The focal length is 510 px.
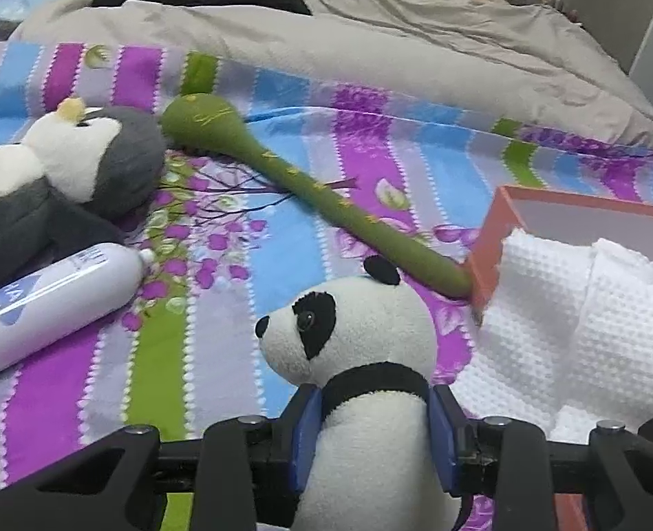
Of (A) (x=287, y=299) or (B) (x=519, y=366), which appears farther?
(A) (x=287, y=299)

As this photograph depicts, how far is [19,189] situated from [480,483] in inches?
17.16

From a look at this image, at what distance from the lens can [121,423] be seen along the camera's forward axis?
1.096ft

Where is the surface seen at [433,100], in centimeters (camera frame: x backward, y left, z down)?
(-72.6, -15.6, -24.5)

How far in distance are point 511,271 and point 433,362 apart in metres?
0.07

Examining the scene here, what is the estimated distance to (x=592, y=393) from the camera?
0.578 ft

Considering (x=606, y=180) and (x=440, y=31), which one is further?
(x=440, y=31)

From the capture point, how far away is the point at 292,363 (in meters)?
0.17

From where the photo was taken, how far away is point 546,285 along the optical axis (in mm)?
202

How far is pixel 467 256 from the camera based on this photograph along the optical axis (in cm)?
51.1

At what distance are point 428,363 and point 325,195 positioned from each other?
40.1cm

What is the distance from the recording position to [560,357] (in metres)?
0.19

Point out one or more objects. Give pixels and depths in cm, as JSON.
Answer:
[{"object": "striped bedsheet", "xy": [54, 389], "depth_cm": 35.1}, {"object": "green stick", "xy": [308, 189], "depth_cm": 55.8}, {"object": "white bottle", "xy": [33, 317], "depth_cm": 35.4}, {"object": "toy penguin", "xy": [26, 203], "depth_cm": 39.4}, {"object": "toy panda", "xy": [363, 375], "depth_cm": 15.2}]

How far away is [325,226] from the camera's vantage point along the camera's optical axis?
0.55 m

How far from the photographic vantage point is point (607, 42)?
1.81 m

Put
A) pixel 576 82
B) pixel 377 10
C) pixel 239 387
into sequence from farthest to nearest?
pixel 377 10
pixel 576 82
pixel 239 387

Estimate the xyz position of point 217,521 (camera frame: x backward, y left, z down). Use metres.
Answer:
(-0.067, 0.017, 0.037)

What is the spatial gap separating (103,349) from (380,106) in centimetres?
50.9
